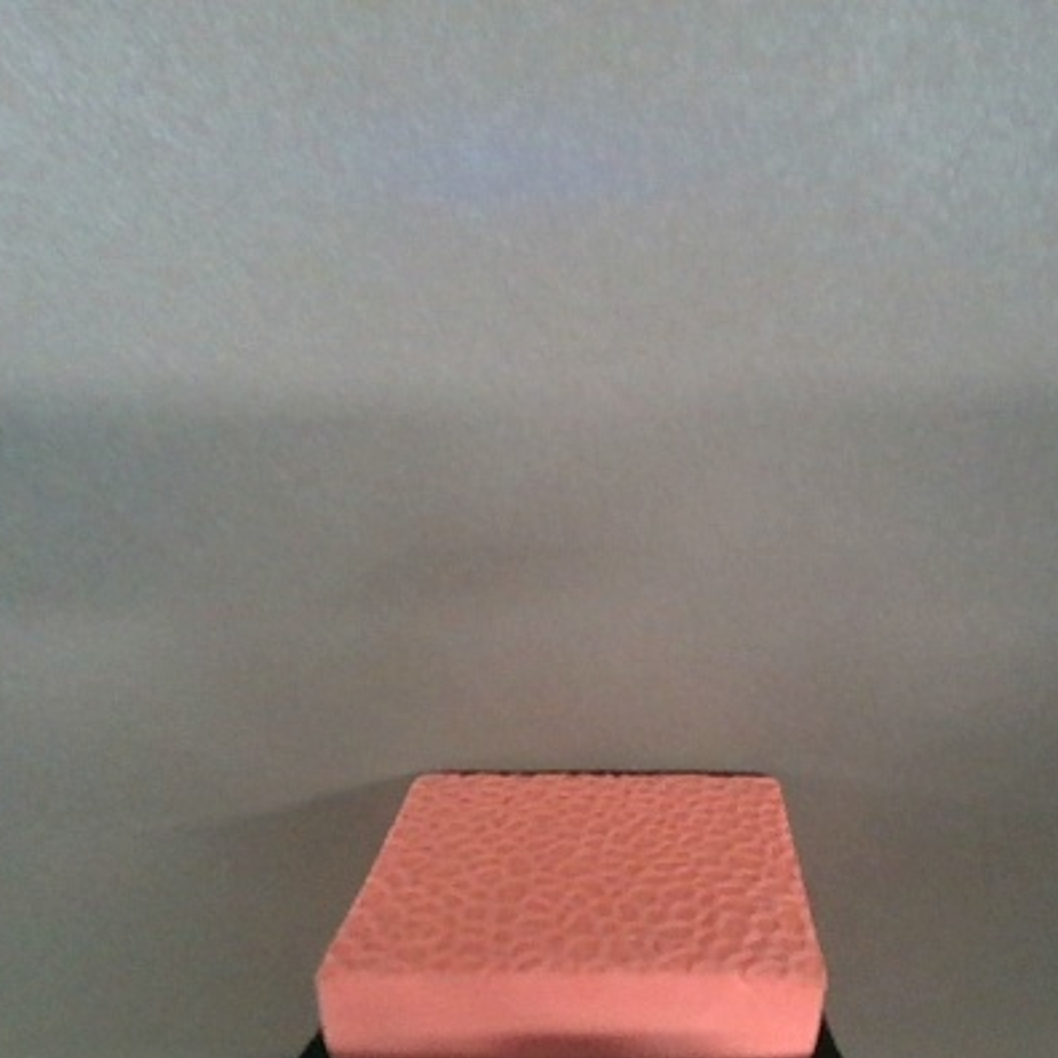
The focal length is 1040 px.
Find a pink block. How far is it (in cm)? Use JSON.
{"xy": [575, 981], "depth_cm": 11.7}
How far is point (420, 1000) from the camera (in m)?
0.118
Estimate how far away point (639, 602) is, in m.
0.162
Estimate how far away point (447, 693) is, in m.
0.167
